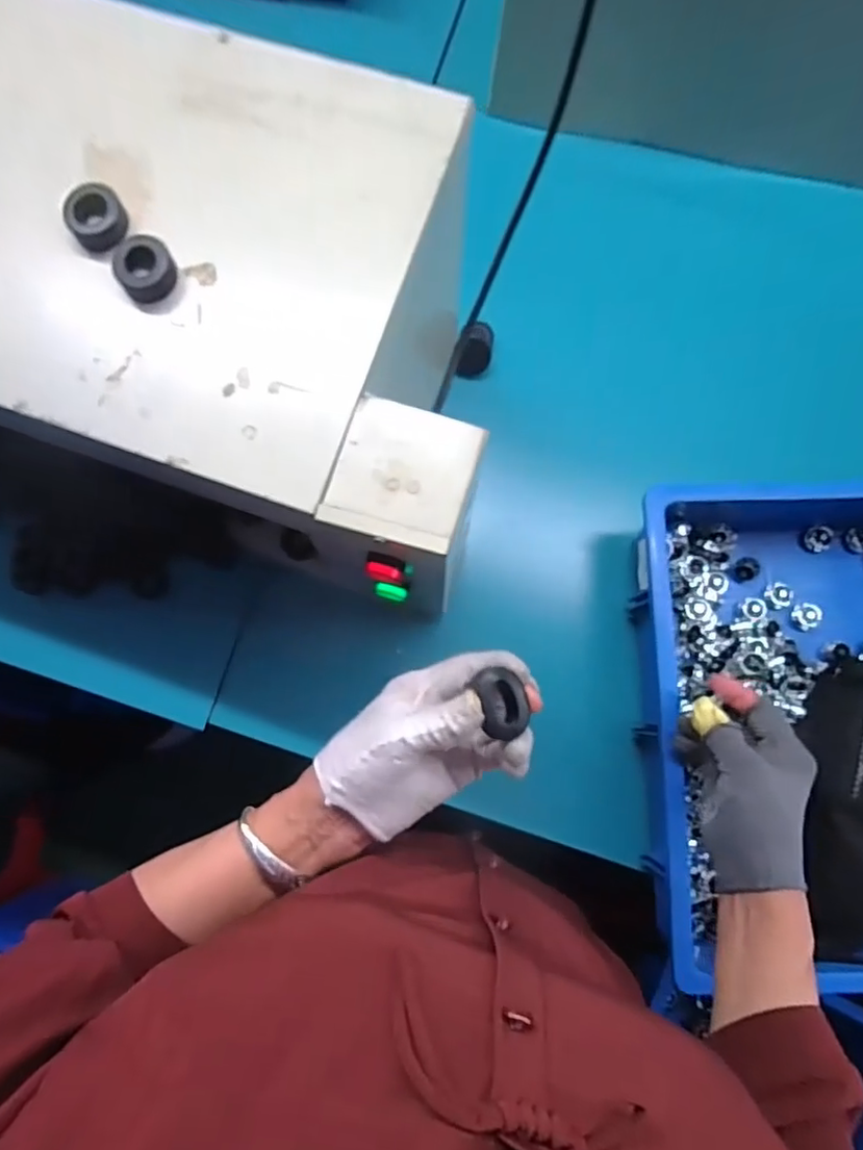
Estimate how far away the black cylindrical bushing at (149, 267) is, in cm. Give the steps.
Edge pixels: (125, 239), (167, 300)
Physical size ≈ 4.8 cm
Size in pixels = √((167 − 125)² + (300 − 239)²) = 74 px
Focal length ≈ 620 px
Distance = focal length × physical size / size in pixels = 620 × 4.8 / 74 = 40.2 cm
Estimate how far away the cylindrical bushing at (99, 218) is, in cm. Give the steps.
Edge pixels: (75, 187), (117, 246)
Physical size ≈ 4.7 cm
Size in pixels = √((117 − 75)² + (246 − 187)²) = 72 px
Distance = focal length × physical size / size in pixels = 620 × 4.7 / 72 = 40.5 cm
